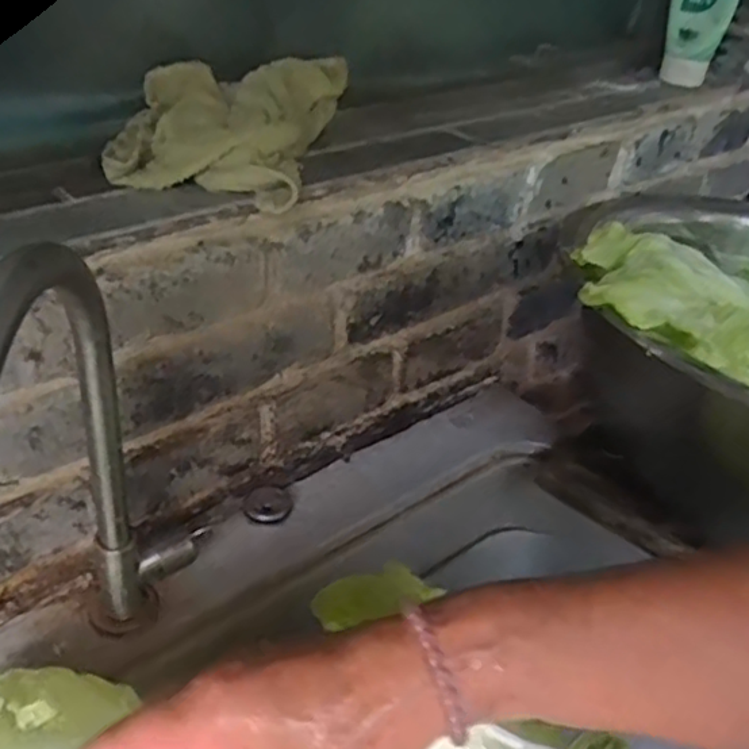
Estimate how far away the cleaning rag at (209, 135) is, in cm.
51.2
